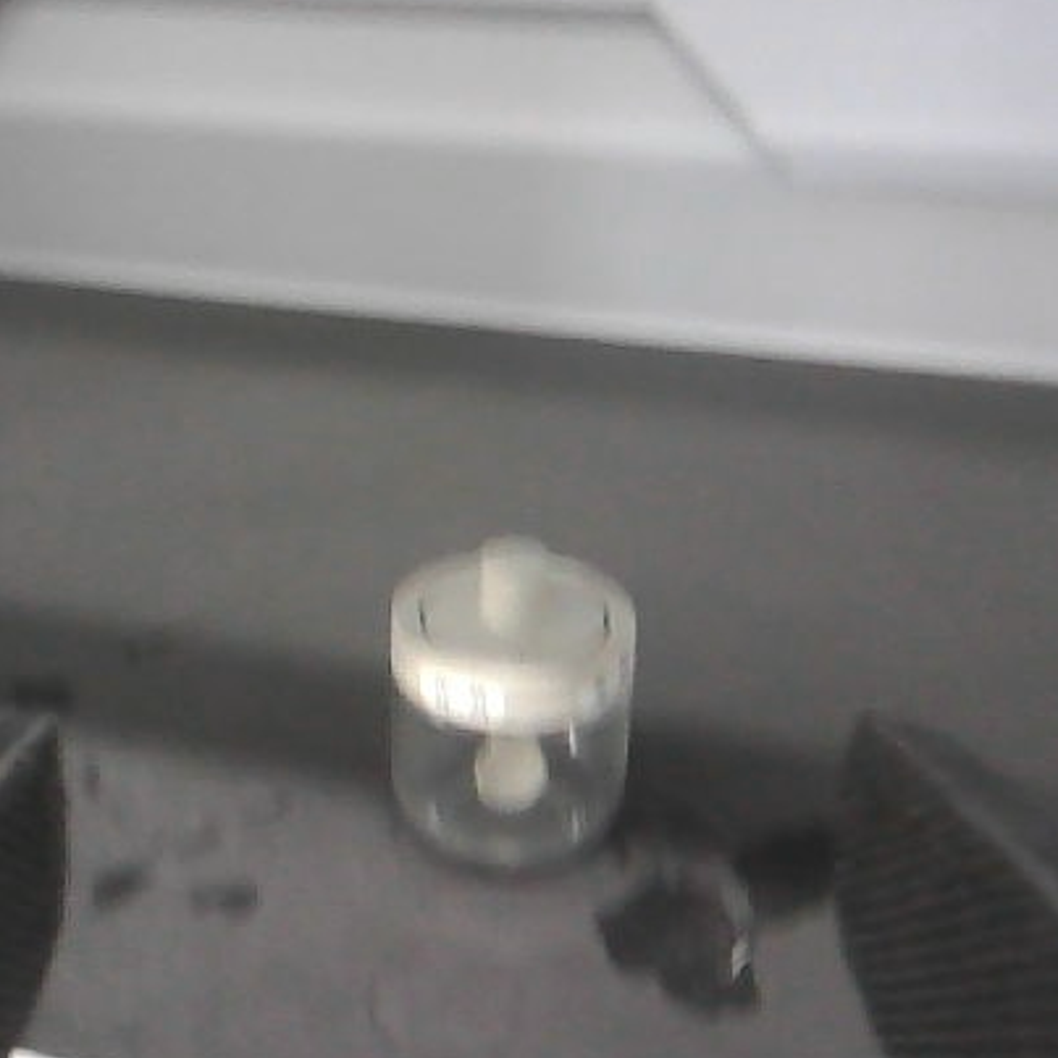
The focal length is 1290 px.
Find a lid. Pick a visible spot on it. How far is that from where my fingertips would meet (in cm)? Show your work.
Where the fingertips would meet: pixel (465, 812), depth ≈ 12.0 cm
Lid: pixel (513, 634), depth ≈ 40.7 cm
Forward = object depth − fingertip depth = 40.7 − 12.0 = 28.7 cm
Right of the fingertips ≈ 1.5 cm
Down from the fingertips ≈ 1.6 cm
Straight-line distance = √(forward² + right² + down²) = √(28.7² + 1.5² + 1.6²) = 28.8 cm
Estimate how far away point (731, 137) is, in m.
0.876
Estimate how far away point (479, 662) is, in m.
0.395
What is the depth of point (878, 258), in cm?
88.2
